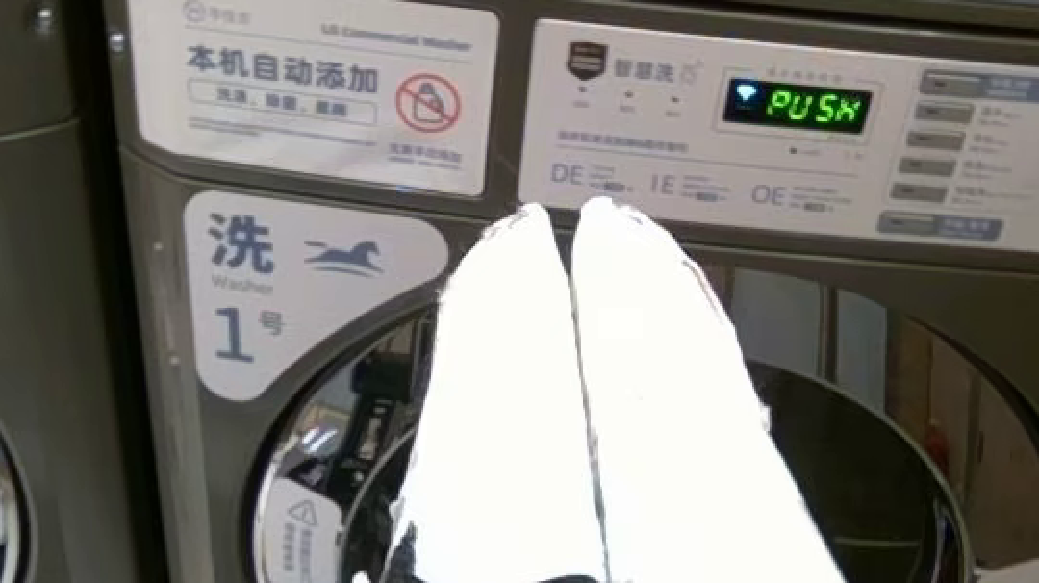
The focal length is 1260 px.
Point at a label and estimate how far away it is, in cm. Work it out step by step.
Location: (316, 83)
Edge pixels: (130, 56), (489, 106)
Size in pixels = √((489 − 130)² + (106 − 56)²) = 362 px
Real size ≈ 19.0 cm
Distance = focal length × real size ÷ size in pixels = 1260 × 19.0 ÷ 362 = 66.1 cm
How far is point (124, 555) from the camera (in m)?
0.946
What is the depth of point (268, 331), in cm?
74.5
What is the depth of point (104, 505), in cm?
91.0
